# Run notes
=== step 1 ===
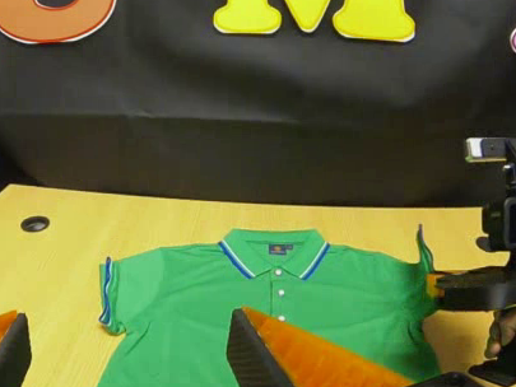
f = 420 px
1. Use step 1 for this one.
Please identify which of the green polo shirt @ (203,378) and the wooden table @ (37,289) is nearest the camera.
the green polo shirt
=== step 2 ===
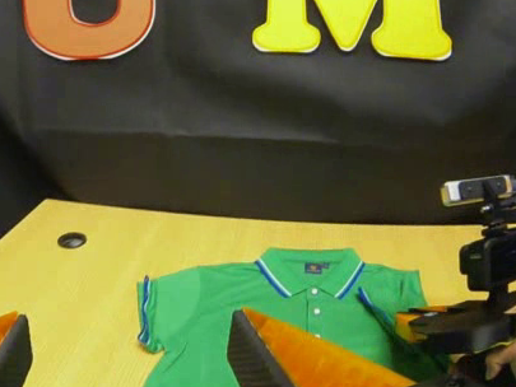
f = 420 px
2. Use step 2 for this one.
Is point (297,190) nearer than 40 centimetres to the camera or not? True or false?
false
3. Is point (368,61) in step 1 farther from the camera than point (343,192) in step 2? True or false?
false
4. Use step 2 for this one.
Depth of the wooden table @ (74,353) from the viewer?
42.8 centimetres
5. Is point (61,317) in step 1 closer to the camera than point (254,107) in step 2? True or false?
true
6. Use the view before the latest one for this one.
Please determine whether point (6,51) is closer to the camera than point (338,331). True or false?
false
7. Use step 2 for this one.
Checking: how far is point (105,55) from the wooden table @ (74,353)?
52.1 centimetres
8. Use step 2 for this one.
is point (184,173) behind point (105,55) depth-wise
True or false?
true
